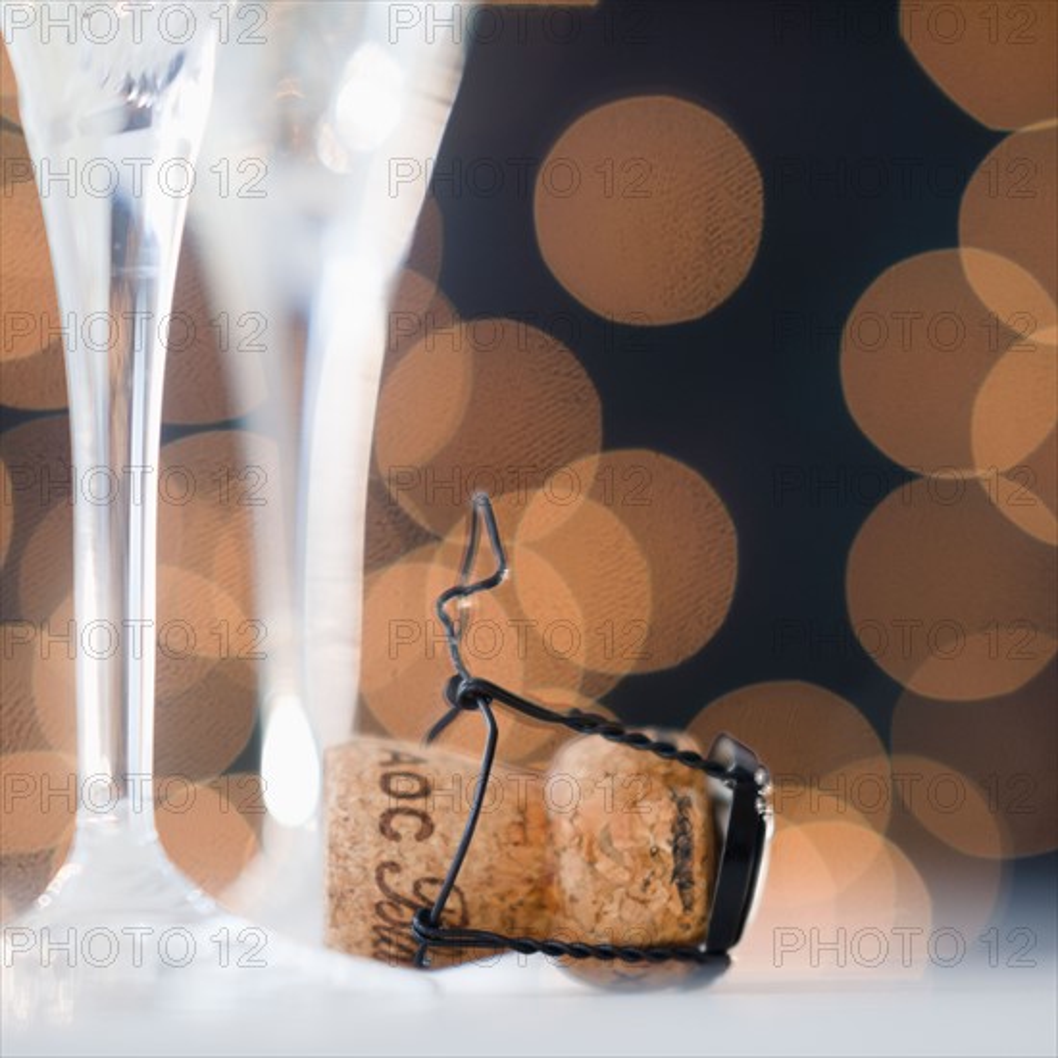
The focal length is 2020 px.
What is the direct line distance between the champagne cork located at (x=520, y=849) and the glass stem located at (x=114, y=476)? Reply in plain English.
Straight-line distance, the champagne cork located at (x=520, y=849) to the glass stem located at (x=114, y=476): 6.7 centimetres.
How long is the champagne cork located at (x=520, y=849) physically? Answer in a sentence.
The length of the champagne cork located at (x=520, y=849) is about 4.5 centimetres.
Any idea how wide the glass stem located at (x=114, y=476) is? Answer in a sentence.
To fit around the glass stem located at (x=114, y=476), the fingers should spread 1.0 centimetres.
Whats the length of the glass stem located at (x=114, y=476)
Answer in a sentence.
The maximum extent of the glass stem located at (x=114, y=476) is roughly 8.4 centimetres.
